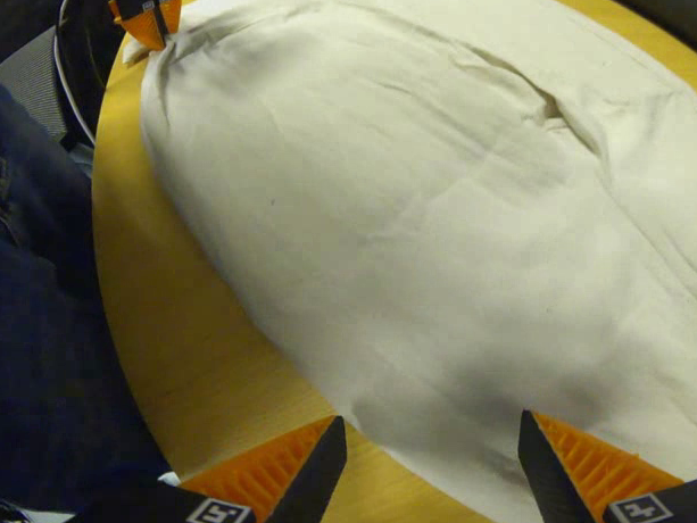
the point at x=414, y=179 depth estimate - 22.5 cm
the point at x=281, y=490 camera depth - 9.1 cm
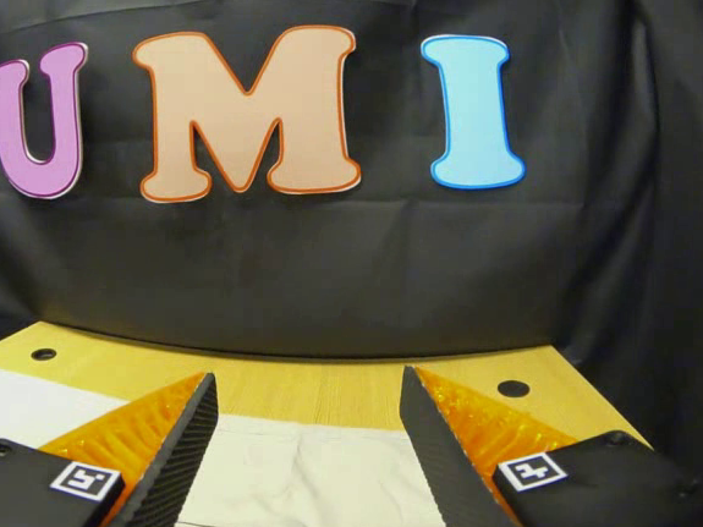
the point at x=374, y=10 depth estimate - 50.6 cm
the point at x=219, y=439 camera depth - 45.4 cm
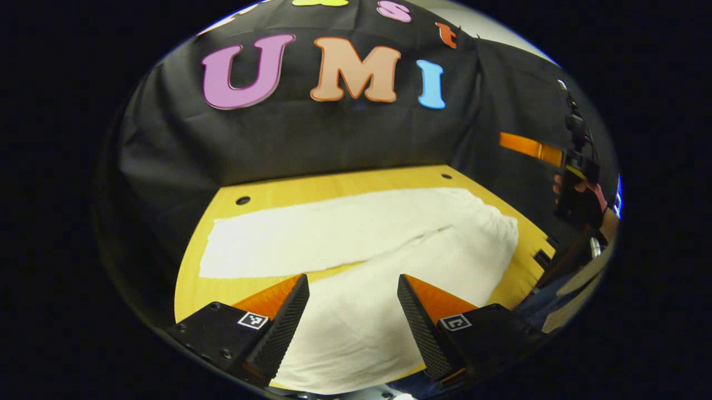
the point at x=333, y=111 depth estimate - 49.9 cm
the point at x=446, y=80 camera depth - 44.6 cm
